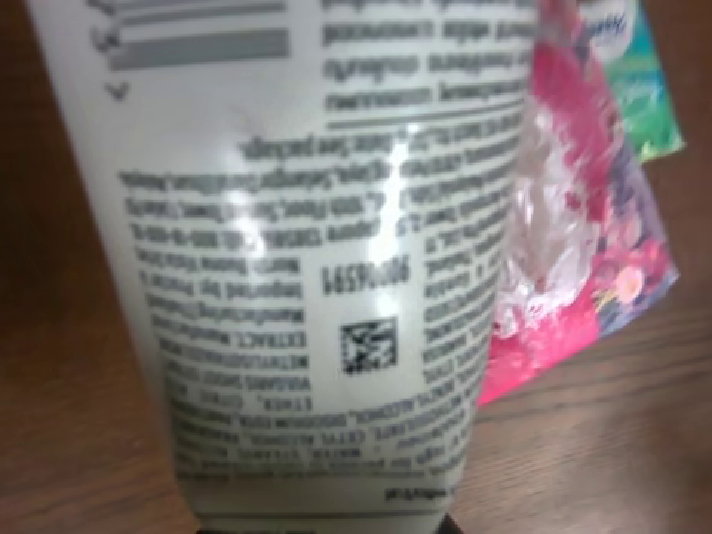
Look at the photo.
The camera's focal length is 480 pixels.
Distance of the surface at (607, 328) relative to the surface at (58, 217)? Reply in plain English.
Between the surface at (58, 217) and the surface at (607, 328), the distance is 22.1 centimeters.

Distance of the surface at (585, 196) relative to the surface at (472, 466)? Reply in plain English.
Between the surface at (472, 466) and the surface at (585, 196), the distance is 13.8 centimeters.

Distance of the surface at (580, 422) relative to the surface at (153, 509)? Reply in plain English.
Between the surface at (153, 509) and the surface at (580, 422), the distance is 20.7 centimeters.

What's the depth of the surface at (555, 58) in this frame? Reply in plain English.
The surface at (555, 58) lies at roughly 17.1 centimeters from the camera.

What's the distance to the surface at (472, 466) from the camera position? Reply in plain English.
The surface at (472, 466) is at a depth of 23.5 centimeters.

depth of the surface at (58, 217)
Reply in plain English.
Looking through the camera, the surface at (58, 217) is about 19.3 centimeters away.

